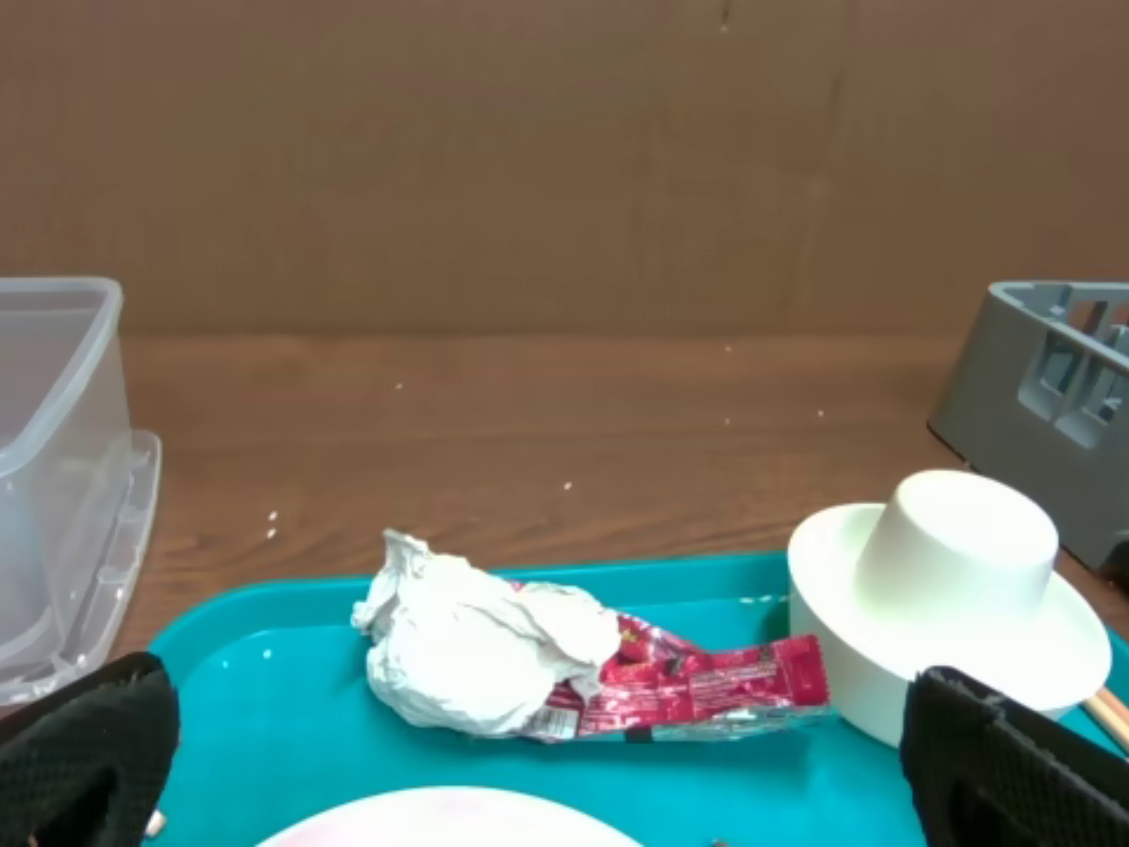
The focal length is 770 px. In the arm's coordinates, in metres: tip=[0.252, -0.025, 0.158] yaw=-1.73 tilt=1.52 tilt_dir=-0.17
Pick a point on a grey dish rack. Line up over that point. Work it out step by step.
Grey dish rack: pixel (1118, 398)
Where the gripper would land: below the image
Error right in the image ≈ 0.315 m
Error up in the image ≈ 0.294 m
Image right, in the arm's axes = (cos(yaw), sin(yaw)) = (cos(-1.73), sin(-1.73)) = (-0.159, -0.987)
Image up, in the arm's axes = (-sin(yaw), cos(yaw)) = (0.987, -0.159)
Move = error right × image right + error up × image up = 0.315 × (-0.159, -0.987) + 0.294 × (0.987, -0.159) = (0.240, -0.358) m
Target = tip + move = (0.252, -0.025) + (0.240, -0.358) = (0.492, -0.383) m
Distance to move = √(0.240² + (-0.358)²) = 0.431 m
Already lined up (within 0.02 m)? 0.431 ≥ 0.02, so no
